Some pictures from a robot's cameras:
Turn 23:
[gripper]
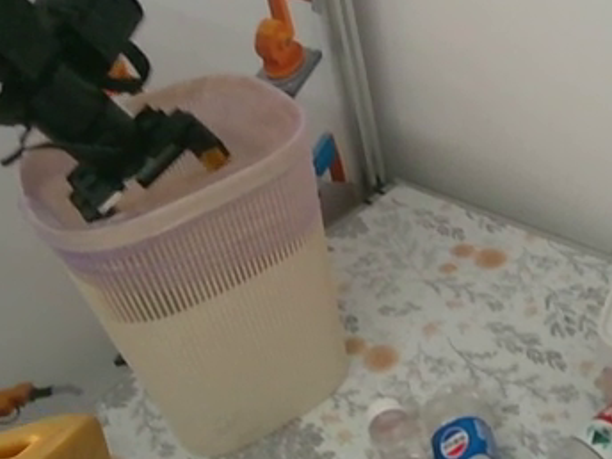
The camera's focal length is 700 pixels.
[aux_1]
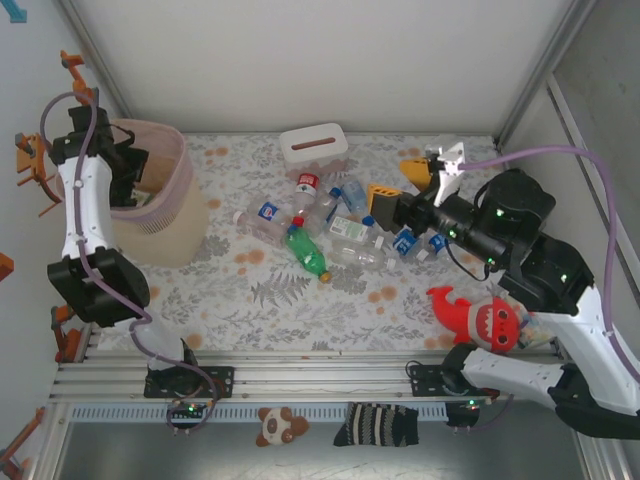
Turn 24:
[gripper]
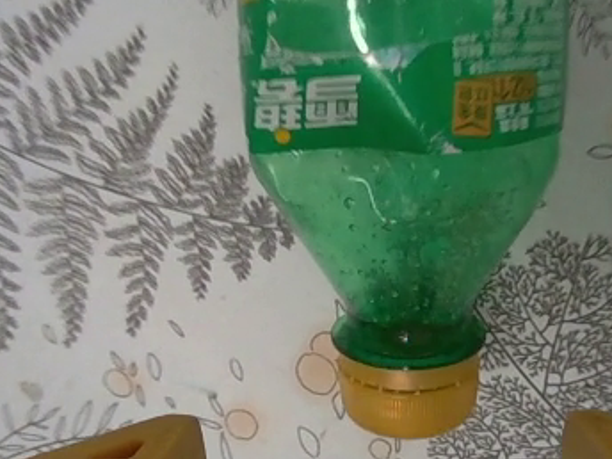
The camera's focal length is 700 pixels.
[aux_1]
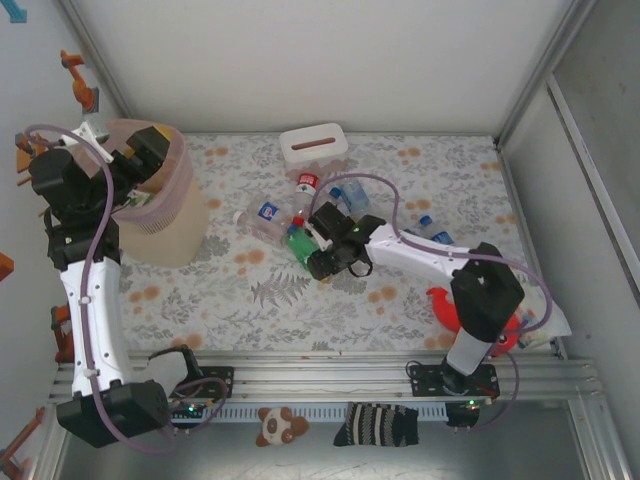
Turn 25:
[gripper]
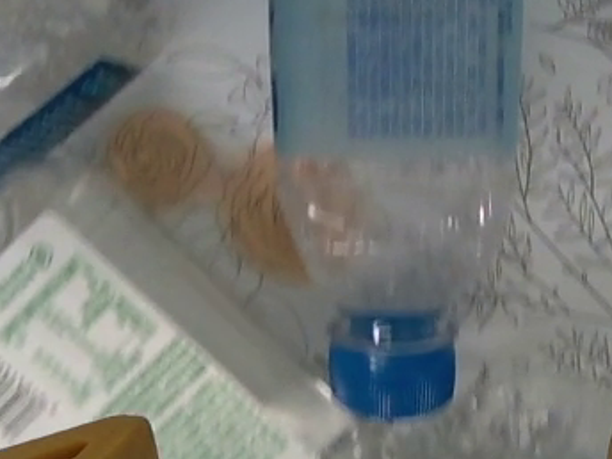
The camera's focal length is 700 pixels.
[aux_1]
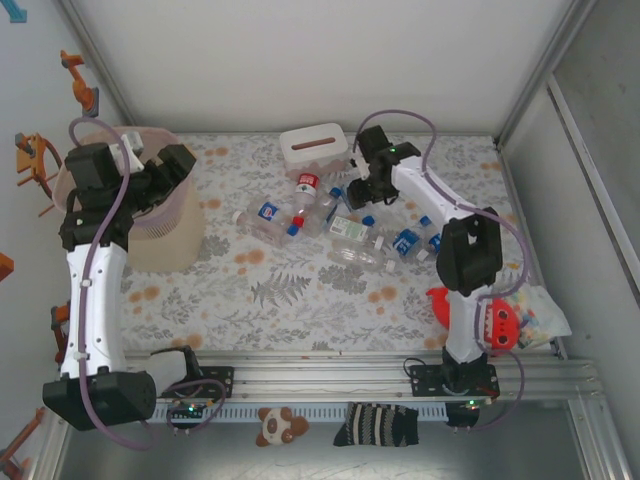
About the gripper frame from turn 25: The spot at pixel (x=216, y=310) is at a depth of 0.177 m.
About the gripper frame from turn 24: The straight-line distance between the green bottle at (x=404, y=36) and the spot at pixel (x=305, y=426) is 0.109 m.
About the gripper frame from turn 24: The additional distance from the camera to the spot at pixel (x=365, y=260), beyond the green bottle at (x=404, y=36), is 0.022 m.
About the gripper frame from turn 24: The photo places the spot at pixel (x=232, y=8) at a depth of 0.169 m.
